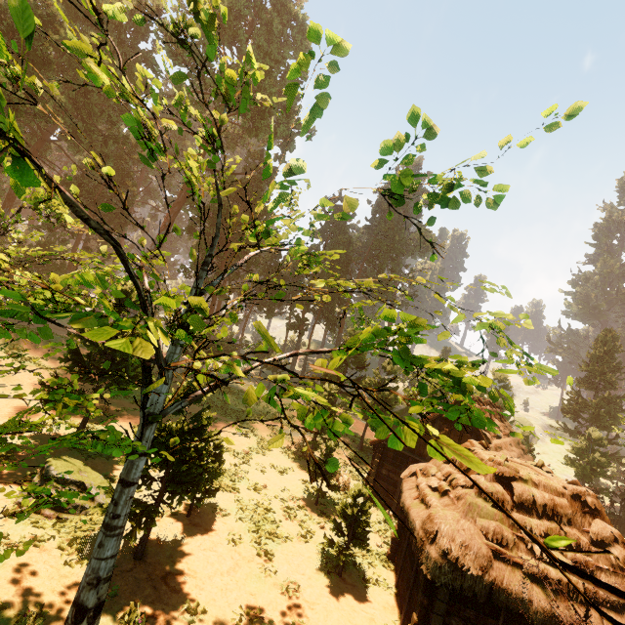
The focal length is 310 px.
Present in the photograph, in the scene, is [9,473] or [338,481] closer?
[9,473]

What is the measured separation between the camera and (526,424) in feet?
226

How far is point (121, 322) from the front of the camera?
3404 millimetres

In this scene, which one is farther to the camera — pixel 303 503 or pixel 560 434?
pixel 560 434

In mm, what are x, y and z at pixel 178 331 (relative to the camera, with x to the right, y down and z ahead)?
(-1982, 281, 4613)

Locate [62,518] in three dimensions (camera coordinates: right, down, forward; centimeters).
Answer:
(-889, 729, 1109)

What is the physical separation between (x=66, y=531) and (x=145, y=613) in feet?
14.6

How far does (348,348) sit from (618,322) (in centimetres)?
10401

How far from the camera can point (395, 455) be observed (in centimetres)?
1953

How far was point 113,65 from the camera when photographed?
3091 centimetres

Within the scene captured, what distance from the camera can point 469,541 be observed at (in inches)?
356

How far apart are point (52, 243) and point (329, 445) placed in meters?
40.6

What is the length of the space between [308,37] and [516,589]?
12.7m

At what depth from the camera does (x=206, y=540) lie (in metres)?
12.4

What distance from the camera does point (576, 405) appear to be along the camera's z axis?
4616cm

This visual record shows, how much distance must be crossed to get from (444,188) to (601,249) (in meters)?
101

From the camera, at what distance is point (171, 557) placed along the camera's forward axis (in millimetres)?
11133

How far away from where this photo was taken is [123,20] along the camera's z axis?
2.90m

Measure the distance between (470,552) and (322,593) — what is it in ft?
19.9

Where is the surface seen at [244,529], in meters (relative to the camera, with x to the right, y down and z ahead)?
(-2.99, 9.58, 13.77)

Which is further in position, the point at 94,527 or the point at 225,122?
the point at 94,527

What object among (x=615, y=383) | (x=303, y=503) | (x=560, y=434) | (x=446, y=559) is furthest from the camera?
(x=560, y=434)

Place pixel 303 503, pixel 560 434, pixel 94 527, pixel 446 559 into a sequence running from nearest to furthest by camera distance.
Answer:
pixel 446 559 → pixel 94 527 → pixel 303 503 → pixel 560 434
